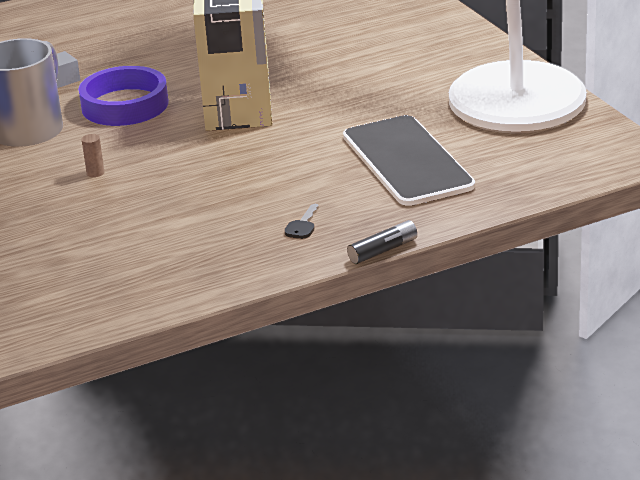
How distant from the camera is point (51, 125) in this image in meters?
1.72

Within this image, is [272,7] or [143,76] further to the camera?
[272,7]

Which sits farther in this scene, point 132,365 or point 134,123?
point 134,123

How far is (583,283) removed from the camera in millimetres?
2676

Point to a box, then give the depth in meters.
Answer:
(232,63), 1.685 meters

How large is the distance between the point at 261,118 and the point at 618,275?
118.2 cm

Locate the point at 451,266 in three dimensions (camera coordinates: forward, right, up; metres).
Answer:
(1.530, 0.118, -0.024)

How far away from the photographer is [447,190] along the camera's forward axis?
157.8 centimetres

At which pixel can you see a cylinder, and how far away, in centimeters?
(93,155), 164.2 centimeters

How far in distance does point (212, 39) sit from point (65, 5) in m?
0.41

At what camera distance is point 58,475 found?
2.51 meters

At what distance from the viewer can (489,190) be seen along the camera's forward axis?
1.59 meters

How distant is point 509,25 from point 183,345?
0.49 metres

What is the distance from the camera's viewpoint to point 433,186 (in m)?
1.58

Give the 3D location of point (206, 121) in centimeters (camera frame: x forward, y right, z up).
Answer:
(171.7, -11.5, 12.0)

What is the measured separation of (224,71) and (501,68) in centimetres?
29.3

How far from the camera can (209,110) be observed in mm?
1711

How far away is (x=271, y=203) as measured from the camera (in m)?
1.59
